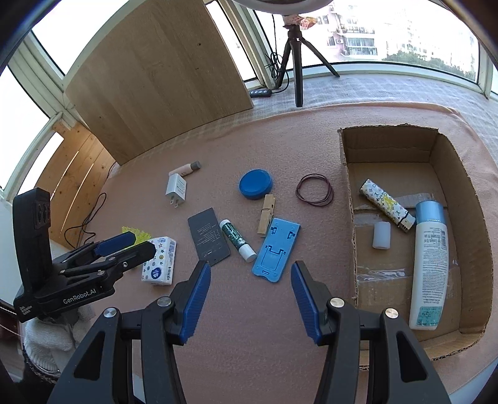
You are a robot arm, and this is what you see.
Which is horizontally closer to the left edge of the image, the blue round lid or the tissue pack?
The tissue pack.
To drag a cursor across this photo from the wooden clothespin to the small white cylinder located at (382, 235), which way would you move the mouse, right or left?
Right.
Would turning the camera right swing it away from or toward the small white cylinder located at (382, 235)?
Toward.
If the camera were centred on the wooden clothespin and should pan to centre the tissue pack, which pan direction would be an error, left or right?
Right.
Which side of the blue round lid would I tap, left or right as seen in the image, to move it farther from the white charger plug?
Left.
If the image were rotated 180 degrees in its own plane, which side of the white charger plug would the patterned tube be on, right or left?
Left.
